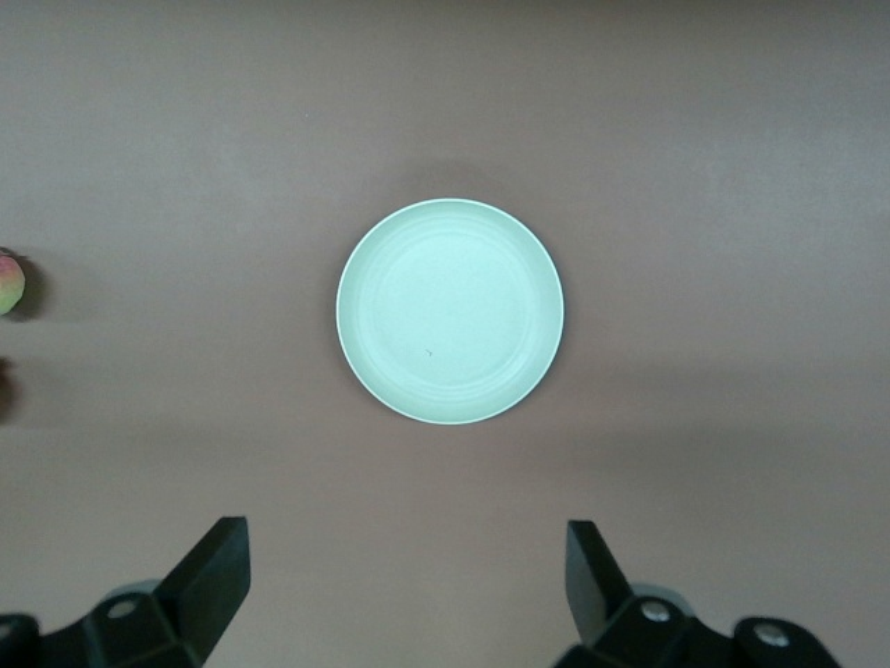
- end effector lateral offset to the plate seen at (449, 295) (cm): 1.6 to the right
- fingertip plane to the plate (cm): 40.2
